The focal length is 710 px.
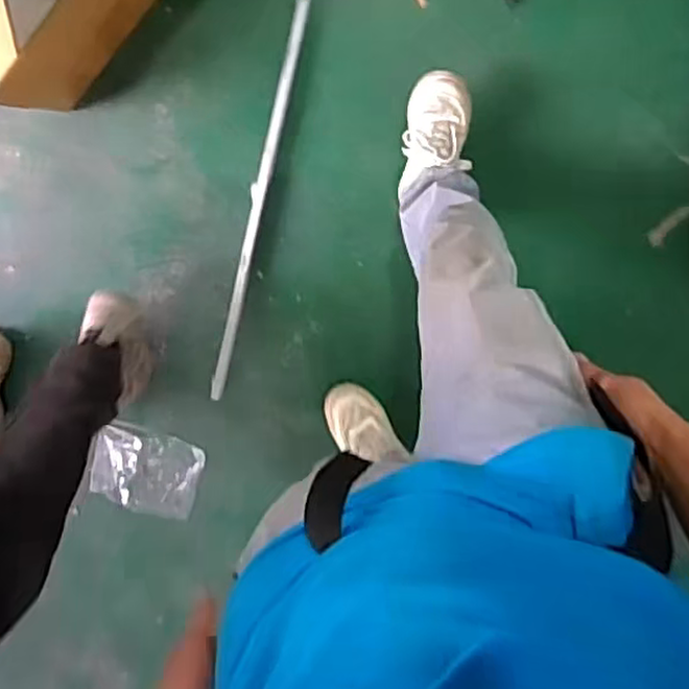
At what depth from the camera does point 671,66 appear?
1.23 m

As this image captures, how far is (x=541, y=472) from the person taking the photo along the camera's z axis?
1.816 feet

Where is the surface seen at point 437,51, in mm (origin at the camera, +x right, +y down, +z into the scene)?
(171, -533, 1243)

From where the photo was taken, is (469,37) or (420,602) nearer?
(420,602)

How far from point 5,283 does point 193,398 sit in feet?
1.47

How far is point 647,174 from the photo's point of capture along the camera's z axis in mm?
1300

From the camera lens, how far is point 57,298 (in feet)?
4.52

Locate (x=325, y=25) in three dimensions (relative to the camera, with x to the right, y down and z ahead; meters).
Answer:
(-0.034, -0.596, 1.248)

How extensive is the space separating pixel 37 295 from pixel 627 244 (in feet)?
3.71

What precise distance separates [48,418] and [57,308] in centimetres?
39.7

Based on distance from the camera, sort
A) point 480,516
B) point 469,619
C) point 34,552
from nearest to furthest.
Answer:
point 469,619
point 480,516
point 34,552

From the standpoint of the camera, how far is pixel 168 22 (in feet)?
4.13

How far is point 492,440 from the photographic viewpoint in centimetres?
62.0

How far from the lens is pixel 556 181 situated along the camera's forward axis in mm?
1364

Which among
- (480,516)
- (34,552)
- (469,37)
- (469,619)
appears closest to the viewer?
(469,619)

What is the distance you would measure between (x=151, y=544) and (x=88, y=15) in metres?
1.00

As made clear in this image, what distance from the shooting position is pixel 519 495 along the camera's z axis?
55.2 centimetres

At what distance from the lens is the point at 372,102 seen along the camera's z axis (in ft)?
4.21

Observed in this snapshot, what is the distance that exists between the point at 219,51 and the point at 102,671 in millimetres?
1199

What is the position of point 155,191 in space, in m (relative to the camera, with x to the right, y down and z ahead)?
(-0.375, -0.302, 1.344)

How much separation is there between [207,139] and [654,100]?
31.94 inches

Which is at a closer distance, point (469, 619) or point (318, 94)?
point (469, 619)

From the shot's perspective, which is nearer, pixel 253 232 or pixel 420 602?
pixel 420 602
